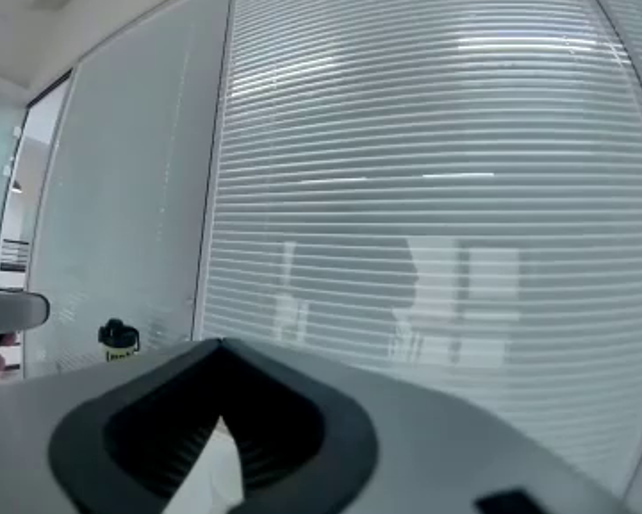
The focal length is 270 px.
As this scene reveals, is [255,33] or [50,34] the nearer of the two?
[255,33]

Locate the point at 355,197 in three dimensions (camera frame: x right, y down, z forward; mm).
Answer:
(78, -128, 595)

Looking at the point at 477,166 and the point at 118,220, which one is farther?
the point at 118,220

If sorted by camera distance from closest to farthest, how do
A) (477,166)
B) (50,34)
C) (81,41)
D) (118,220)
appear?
(477,166)
(118,220)
(81,41)
(50,34)

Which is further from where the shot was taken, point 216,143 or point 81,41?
point 81,41

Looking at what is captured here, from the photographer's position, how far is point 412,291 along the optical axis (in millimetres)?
566

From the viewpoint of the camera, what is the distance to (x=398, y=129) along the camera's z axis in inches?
22.75

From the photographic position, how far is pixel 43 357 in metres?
0.851

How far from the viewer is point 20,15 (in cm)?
80.2

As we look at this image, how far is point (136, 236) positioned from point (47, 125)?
1846 millimetres

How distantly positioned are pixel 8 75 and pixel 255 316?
2859 millimetres

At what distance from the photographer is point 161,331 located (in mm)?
693

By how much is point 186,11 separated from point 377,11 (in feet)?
2.656

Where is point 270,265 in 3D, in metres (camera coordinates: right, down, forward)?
(-0.117, 0.020, 0.631)

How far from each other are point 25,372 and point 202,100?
5.630ft

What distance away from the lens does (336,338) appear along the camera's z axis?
592 mm

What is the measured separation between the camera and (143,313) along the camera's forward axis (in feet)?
2.331

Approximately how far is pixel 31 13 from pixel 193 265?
10.308 ft

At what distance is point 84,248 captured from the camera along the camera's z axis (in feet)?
2.625

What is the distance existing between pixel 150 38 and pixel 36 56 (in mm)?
1945

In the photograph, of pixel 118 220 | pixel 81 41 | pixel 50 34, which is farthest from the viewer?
pixel 50 34

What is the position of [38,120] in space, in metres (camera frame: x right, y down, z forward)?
(-2.224, -1.058, 1.211)

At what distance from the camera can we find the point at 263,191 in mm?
643
